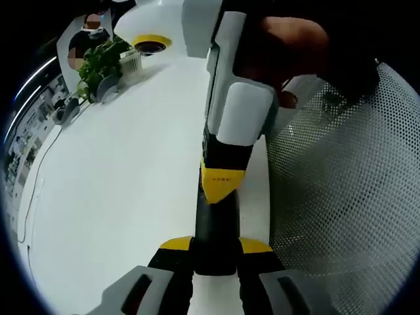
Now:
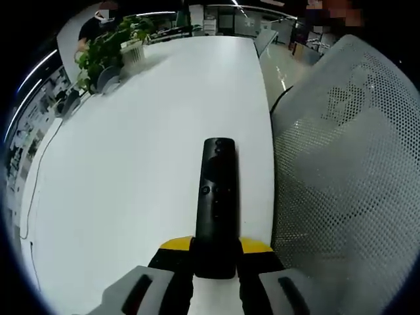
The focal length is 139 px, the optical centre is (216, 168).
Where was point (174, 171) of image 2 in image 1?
[173, 174]
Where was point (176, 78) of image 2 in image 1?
[173, 88]
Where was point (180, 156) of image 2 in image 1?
[178, 160]
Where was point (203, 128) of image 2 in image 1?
[199, 134]
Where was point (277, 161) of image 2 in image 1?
[271, 162]
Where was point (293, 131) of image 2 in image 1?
[287, 133]
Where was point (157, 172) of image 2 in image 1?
[156, 175]
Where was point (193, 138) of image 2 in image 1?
[189, 144]
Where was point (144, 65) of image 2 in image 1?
[141, 76]
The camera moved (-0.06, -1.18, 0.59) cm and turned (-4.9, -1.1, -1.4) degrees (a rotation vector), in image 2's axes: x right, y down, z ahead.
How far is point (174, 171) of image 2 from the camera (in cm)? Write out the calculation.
Same point in image 1: (173, 174)
Lens distortion: small
Without the rotation = (173, 174) rotated by (4.9, 1.1, 1.4) degrees = (176, 161)
Disparity in y = 161 - 171 = -10 px
Pixels from centre = 161 - 168 = -7 px
Depth = (focal length × move down - pixels from centre × move ahead) / disparity = (139 × (-1.18) - (-7) × 0.59) / (-10) = (-164.02 - (-4.13)) / (-10) = -159.89 / (-10) = 16.0 cm
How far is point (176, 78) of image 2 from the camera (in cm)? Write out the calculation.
Same point in image 1: (173, 88)
Lens distortion: too large to triangulate
Estimated depth ≈ 28.2 cm
